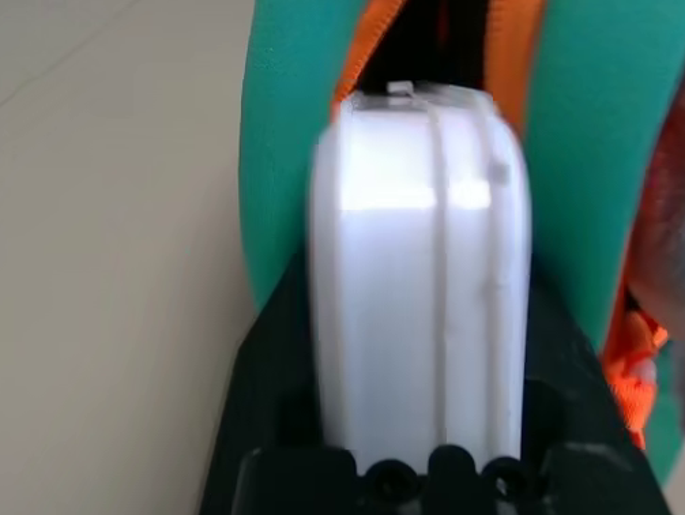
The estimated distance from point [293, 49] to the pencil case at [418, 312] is 2.7 in.
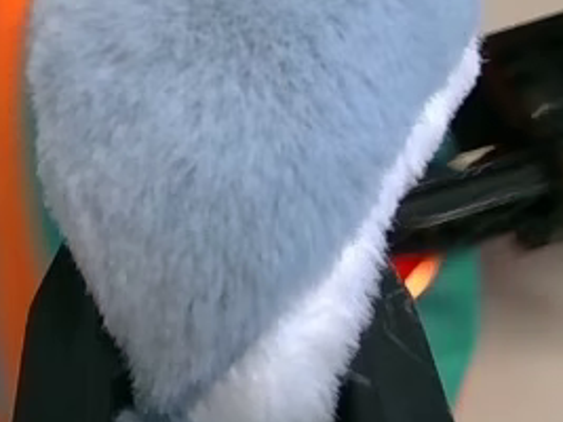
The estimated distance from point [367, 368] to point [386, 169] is 0.8 in.
